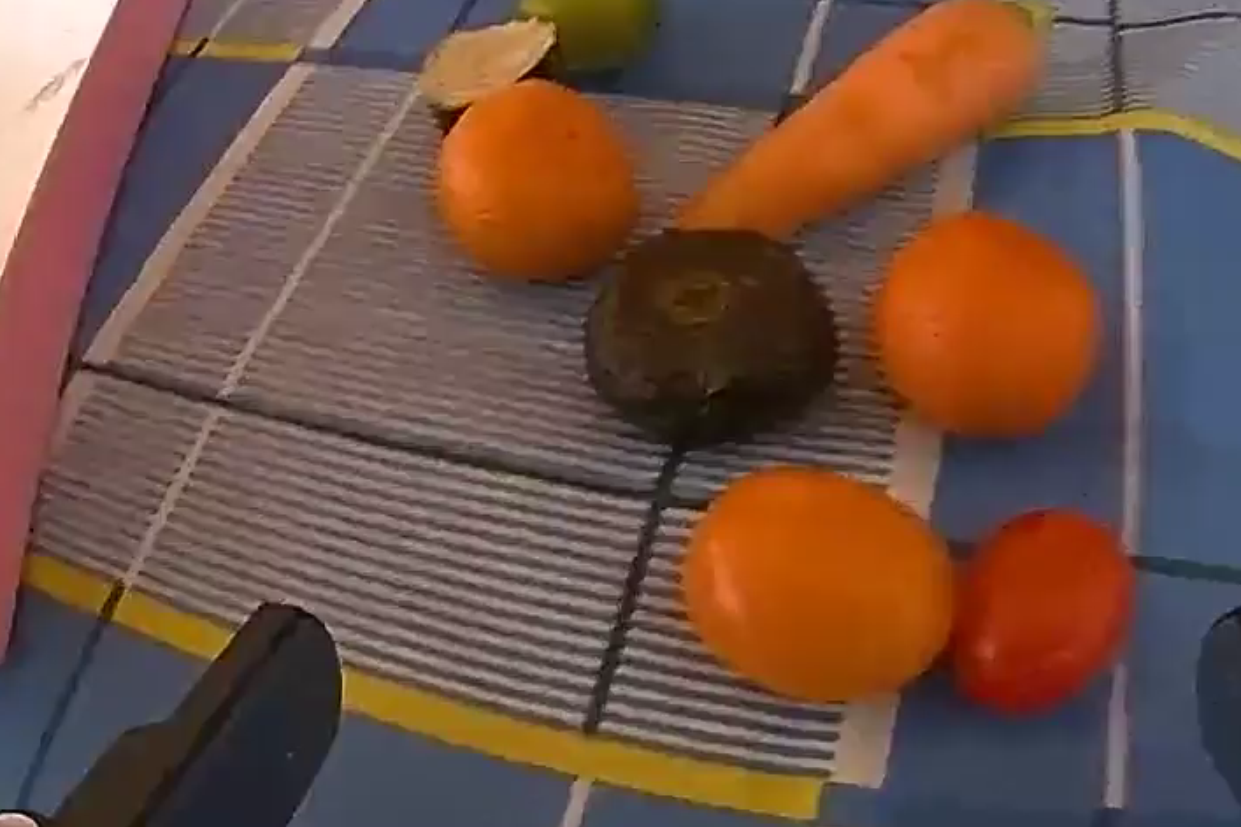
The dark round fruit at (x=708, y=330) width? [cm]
roughly 4.3 cm
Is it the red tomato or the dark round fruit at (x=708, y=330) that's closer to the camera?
the red tomato
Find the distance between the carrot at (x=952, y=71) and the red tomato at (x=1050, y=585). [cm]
roughly 11.5 cm
